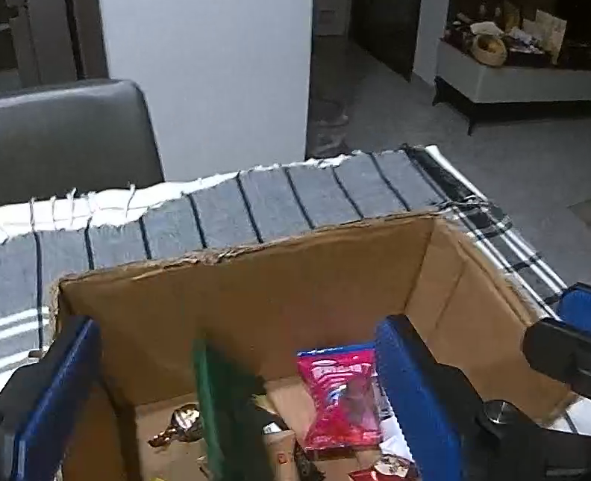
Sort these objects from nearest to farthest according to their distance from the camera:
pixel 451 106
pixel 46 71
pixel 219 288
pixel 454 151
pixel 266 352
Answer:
1. pixel 219 288
2. pixel 266 352
3. pixel 46 71
4. pixel 454 151
5. pixel 451 106

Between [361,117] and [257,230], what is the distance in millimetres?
1912

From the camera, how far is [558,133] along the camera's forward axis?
2310 millimetres

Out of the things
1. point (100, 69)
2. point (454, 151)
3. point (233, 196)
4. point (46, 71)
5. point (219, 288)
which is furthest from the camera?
point (454, 151)

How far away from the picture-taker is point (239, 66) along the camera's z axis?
1.25 m

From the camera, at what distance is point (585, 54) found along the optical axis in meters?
2.30

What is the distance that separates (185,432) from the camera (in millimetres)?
283

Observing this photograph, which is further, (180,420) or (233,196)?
(233,196)

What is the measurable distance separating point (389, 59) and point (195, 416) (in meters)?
2.96

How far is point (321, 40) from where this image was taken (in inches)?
124.98

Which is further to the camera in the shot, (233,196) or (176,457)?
(233,196)

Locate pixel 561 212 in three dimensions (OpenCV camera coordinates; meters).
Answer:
(1.161, -0.095, 1.752)

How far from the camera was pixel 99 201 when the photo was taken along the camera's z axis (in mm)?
504

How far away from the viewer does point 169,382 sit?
29.9cm

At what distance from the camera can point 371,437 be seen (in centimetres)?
28.8

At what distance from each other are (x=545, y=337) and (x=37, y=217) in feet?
1.69

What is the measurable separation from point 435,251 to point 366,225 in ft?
0.19

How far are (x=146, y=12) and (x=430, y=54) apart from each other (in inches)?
72.84

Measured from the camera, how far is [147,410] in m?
0.31

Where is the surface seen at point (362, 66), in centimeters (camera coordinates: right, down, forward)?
(45.5, -111.3, 281.6)

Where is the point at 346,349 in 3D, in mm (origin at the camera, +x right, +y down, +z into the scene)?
(38, 78, 322)

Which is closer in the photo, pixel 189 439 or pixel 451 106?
pixel 189 439

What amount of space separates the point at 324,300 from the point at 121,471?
17.7 cm
